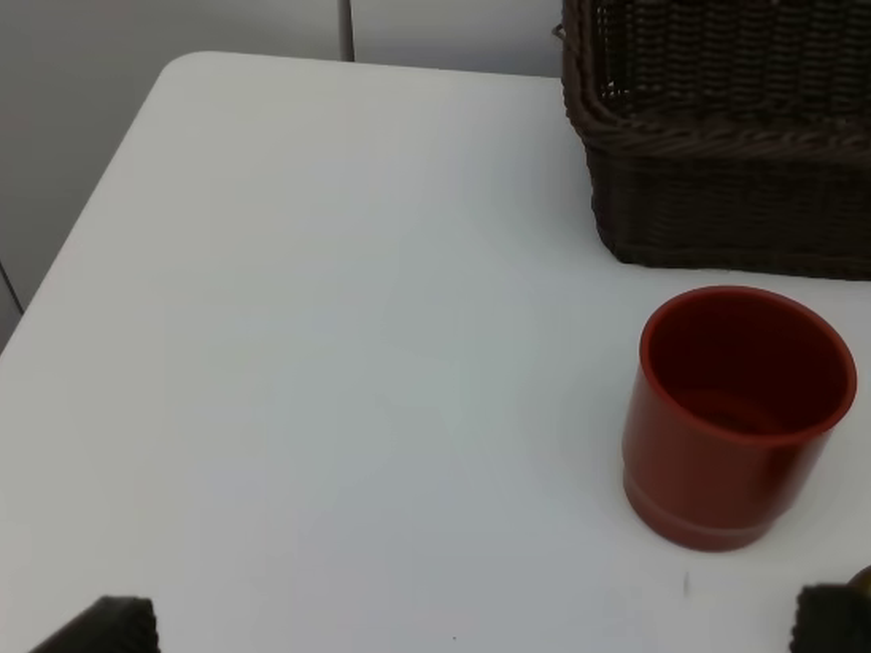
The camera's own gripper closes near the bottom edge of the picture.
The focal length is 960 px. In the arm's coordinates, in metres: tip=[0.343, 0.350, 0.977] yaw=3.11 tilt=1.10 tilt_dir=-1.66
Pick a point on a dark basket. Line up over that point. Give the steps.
Dark basket: at (757, 143)
Going straight down, the gripper lands: below the picture
Error right in the picture: about 0.153 m
Error up in the picture: about 0.304 m
Picture right, in the arm's axes = (cos(yaw), sin(yaw)) = (cos(3.11), sin(3.11)) = (-1.000, 0.032)
Picture up, in the arm's axes = (-sin(yaw), cos(yaw)) = (-0.032, -1.000)
Move = error right * picture right + error up * picture up = 0.153 * (-1.000, 0.032) + 0.304 * (-0.032, -1.000) = (-0.163, -0.299) m
Target = tip + move = (0.343, 0.350) + (-0.163, -0.299) = (0.180, 0.051) m
Length of the move = sqrt((-0.163)^2 + (-0.299)^2) = 0.341 m
Lined up before the move (within 0.02 m)? 0.341 >= 0.02, so no
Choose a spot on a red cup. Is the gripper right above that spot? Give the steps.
Red cup: at (739, 413)
Going straight down, the gripper lands: below the picture
Error right in the picture: about 0.155 m
Error up in the picture: about 0.213 m
Picture right, in the arm's axes = (cos(yaw), sin(yaw)) = (cos(3.11), sin(3.11)) = (-1.000, 0.032)
Picture up, in the arm's axes = (-sin(yaw), cos(yaw)) = (-0.032, -1.000)
Move = error right * picture right + error up * picture up = 0.155 * (-1.000, 0.032) + 0.213 * (-0.032, -1.000) = (-0.162, -0.208) m
Target = tip + move = (0.343, 0.350) + (-0.162, -0.208) = (0.181, 0.142) m
Length of the move = sqrt((-0.162)^2 + (-0.208)^2) = 0.264 m
Lined up (within 0.02 m)? 0.264 >= 0.02, so no
